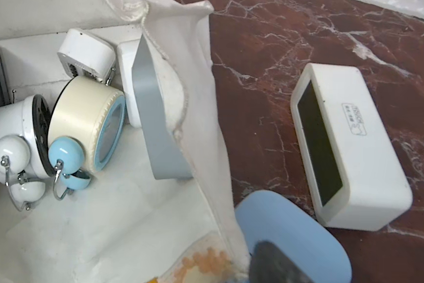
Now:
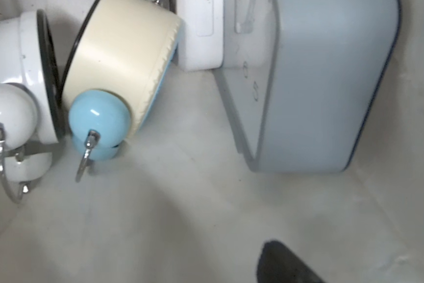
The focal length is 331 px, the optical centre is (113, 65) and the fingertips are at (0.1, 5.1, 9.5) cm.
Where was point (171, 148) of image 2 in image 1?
[127, 181]
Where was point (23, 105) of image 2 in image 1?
[21, 146]
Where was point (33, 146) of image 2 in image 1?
[30, 174]
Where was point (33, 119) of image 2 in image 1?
[27, 155]
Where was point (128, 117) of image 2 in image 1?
[82, 152]
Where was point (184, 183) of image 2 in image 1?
[130, 201]
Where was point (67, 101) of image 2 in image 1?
[48, 145]
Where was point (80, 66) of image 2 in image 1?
[54, 124]
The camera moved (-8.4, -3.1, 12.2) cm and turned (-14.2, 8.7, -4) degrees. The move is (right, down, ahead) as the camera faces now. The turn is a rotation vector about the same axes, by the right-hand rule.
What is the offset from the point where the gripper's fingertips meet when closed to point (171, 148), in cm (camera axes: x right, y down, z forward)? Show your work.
Match in image 1: (127, 181)
Lens distortion: small
Corrected for the turn = (127, 181) rotated by (14.2, -8.7, 4) degrees = (72, 94)
Parallax in x = 72 - 171 = -99 px
Pixels from centre = 72 - 113 = -41 px
Depth = (focal length * move right - pixels from centre * move ahead) / parallax = (331 * (-8.4) - (-41) * 12.2) / (-99) = (-2780.4 - (-500.2)) / (-99) = -2280.2 / (-99) = 23.0 cm
Right of the camera ~ 4.0 cm
Down from the camera ~ 5.4 cm
Offset = (right, down, depth) - fingertips = (4.0, 5.4, 23.0) - (0.1, 5.1, 9.5) = (3.9, 0.3, 13.5) cm
If I closed now, would that point be between the fingertips? no
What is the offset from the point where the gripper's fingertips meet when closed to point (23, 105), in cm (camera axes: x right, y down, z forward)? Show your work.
Match in image 1: (21, 146)
Lens distortion: small
Corrected for the turn = (21, 146) rotated by (14.2, -8.7, 4) degrees = (-36, 56)
Parallax in x = -36 - 23 = -59 px
Pixels from centre = -36 - 113 = -149 px
Depth = (focal length * move right - pixels from centre * move ahead) / parallax = (331 * (-8.4) - (-149) * 12.2) / (-59) = (-2780.4 - (-1817.8)) / (-59) = -962.6 / (-59) = 16.3 cm
Right of the camera ~ -4.4 cm
Down from the camera ~ 1.8 cm
Offset = (right, down, depth) - fingertips = (-4.4, 1.8, 16.3) - (0.1, 5.1, 9.5) = (-4.5, -3.3, 6.8) cm
If I closed now, would that point be between the fingertips? no
